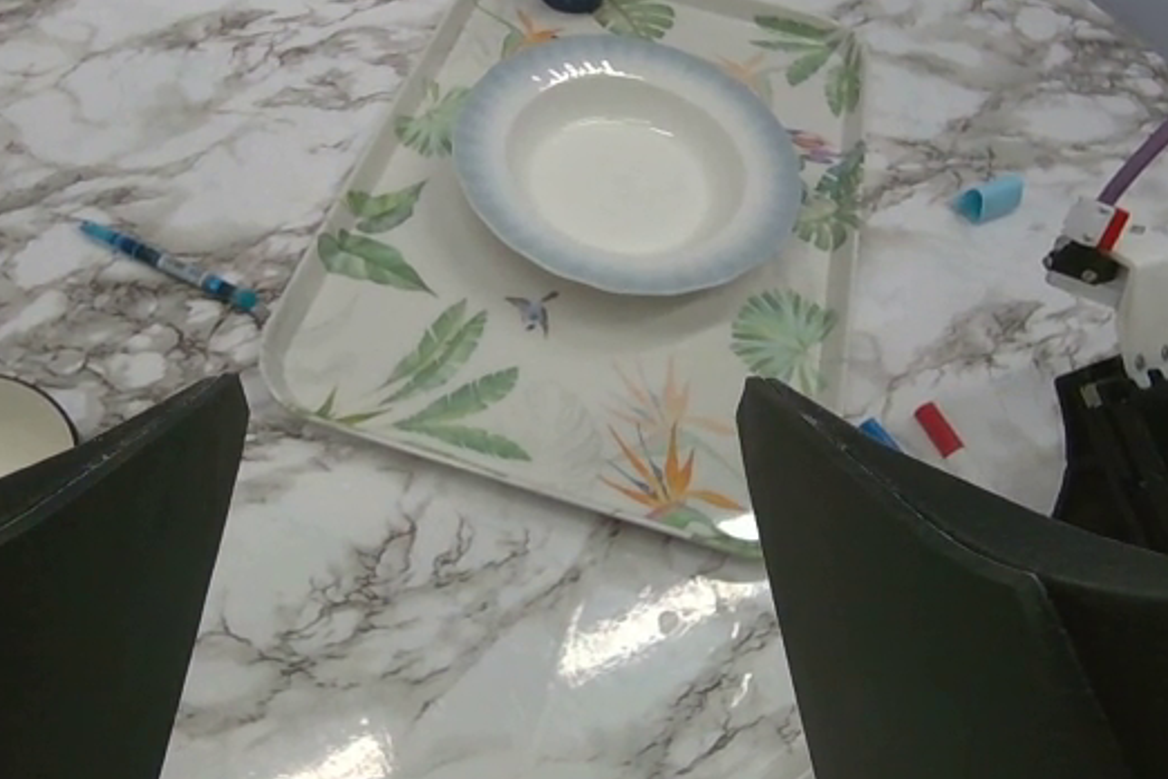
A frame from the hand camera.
If the wrist turned the camera toward the red cap located at <938, 430>, would it be turning right or left?
Answer: right
Looking at a transparency of this image from the side where it reads correctly, is the red cap located at <938, 430> to the left or right?
Answer: right
